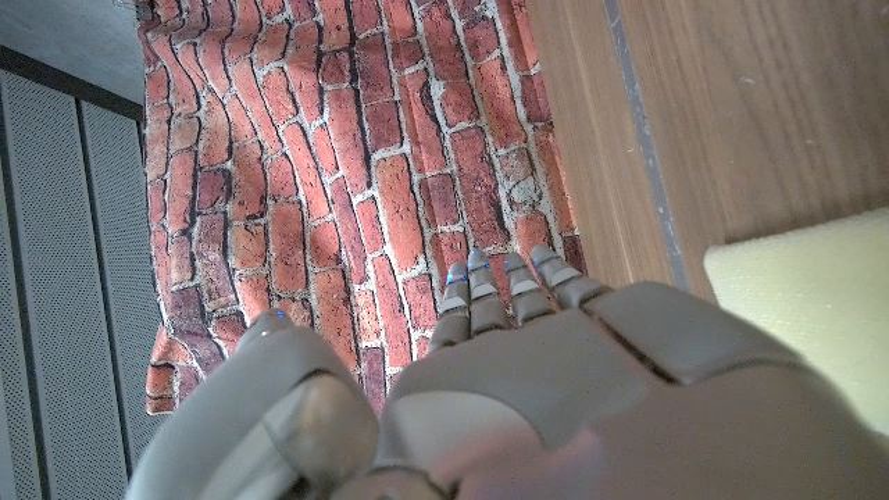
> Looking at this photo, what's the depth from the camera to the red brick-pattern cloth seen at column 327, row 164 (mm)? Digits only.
596
